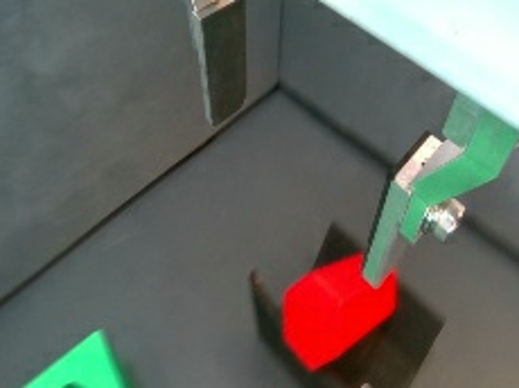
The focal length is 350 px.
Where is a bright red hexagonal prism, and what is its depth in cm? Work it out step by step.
Position in the image: (326, 312)
Edge pixels: (313, 271), (362, 336)
Size in the image = √((362 − 313)² + (336 − 271)²) = 81 px
True size ≈ 5.3 cm
Depth = focal length × true size / size in the image = 350 × 5.3 / 81 = 22.9 cm
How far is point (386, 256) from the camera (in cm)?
11.9
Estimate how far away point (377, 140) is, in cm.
42.6
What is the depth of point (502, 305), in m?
0.329
